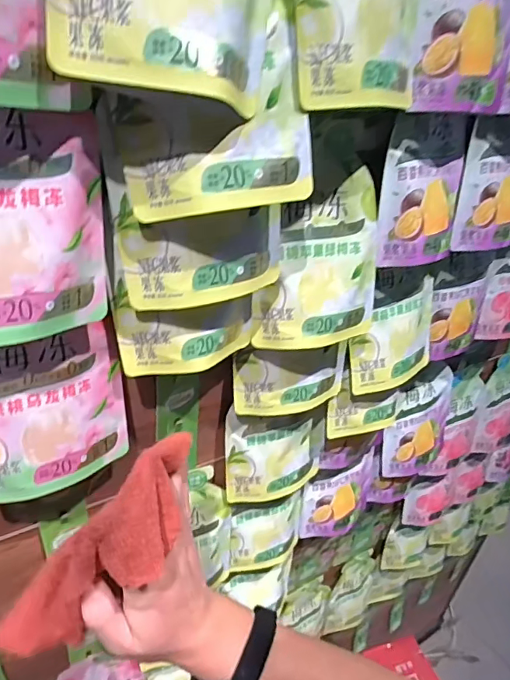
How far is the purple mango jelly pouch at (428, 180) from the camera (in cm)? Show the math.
Opposite edges: (430, 112), (409, 267)
Physical size: about 15.1 cm
Size in the image = sqrt((430 - 409)^2 + (267 - 112)^2) = 156 px
Focal length: about 490 px
Depth = focal length * physical size / size in the image = 490 * 15.1 / 156 = 47.4 cm
